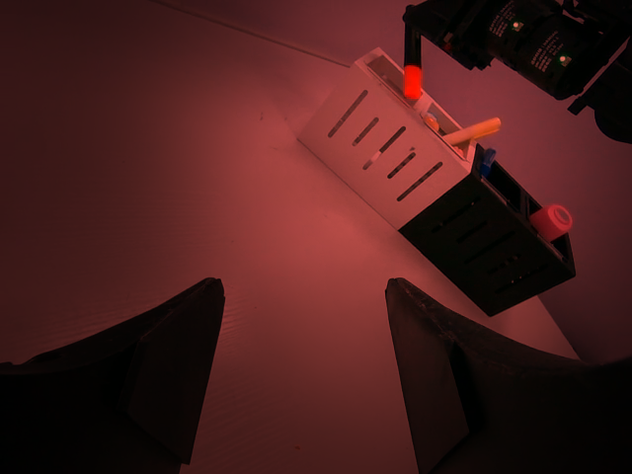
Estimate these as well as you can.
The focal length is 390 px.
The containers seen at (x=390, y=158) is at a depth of 48.5 centimeters.
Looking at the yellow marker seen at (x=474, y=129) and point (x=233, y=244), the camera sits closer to point (x=233, y=244).
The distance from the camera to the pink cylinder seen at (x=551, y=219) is 48.8 centimeters.
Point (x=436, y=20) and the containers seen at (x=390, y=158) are 15.6 centimeters apart.
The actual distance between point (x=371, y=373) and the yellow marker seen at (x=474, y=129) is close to 33.9 centimeters.
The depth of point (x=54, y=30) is 37.6 centimeters.
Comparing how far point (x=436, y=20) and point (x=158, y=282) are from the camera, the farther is point (x=436, y=20).
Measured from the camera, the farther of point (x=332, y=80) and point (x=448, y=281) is point (x=332, y=80).
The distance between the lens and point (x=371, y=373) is 37.3 centimeters.
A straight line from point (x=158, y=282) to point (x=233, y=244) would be 8.2 centimeters long.
